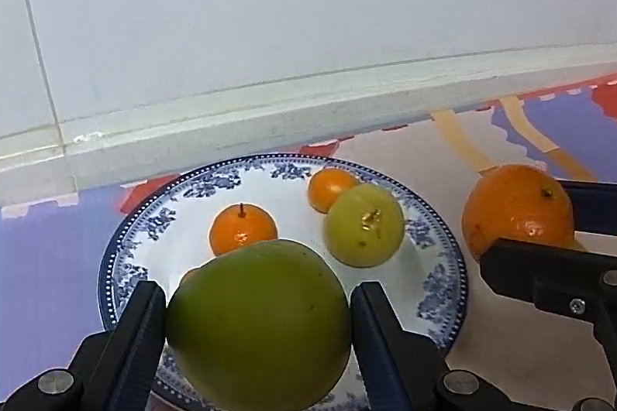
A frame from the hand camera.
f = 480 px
(1) Can I get the width of the large green fruit at 256,328?
A. 0.4 inches B. 0.8 inches C. 1.7 inches
Solution: C.
(2) Depth of the small orange at 515,202 from the viewer?
A. 5.3 inches B. 8.9 inches
Solution: A.
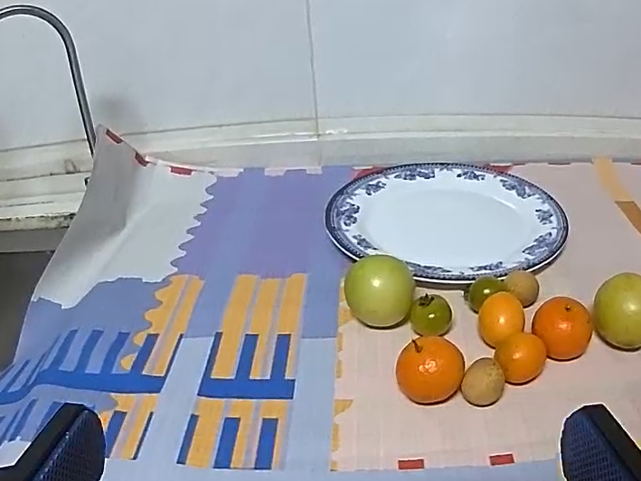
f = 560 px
(3) Can I get the width of the small orange at 431,364?
A. 1.6 inches B. 1.1 inches
Solution: A.
(4) Depth of the big green fruit at 376,283 from the viewer?
A. 25.7 inches B. 14.5 inches
Solution: B.
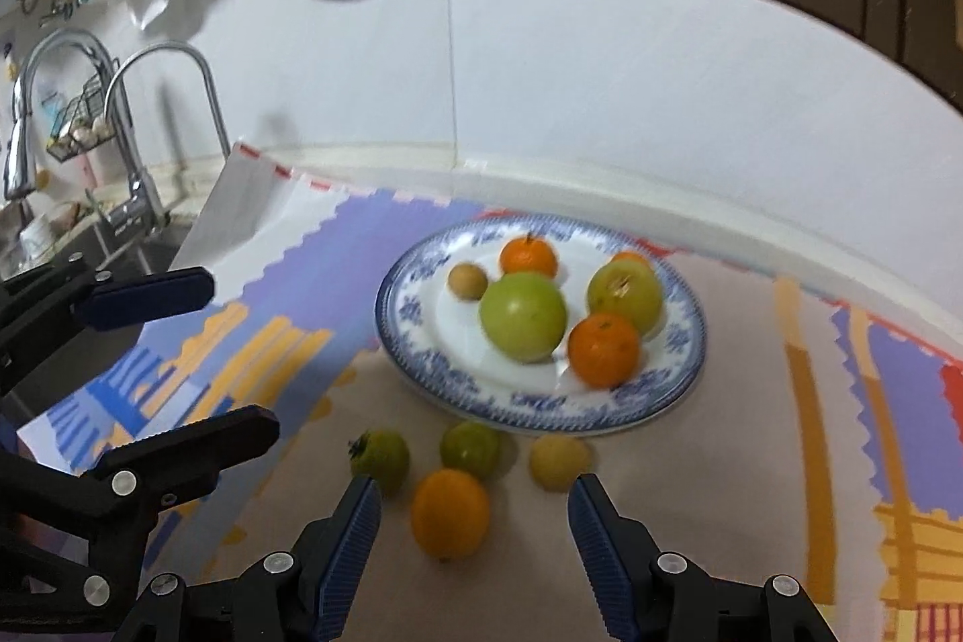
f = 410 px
(5) Can I get the width of the green apple at 522,310?
A. 1.9 inches B. 0.7 inches C. 1.2 inches
Solution: A.
(6) Depth of the green apple at 522,310 from the viewer?
A. 18.7 inches B. 8.5 inches
Solution: B.
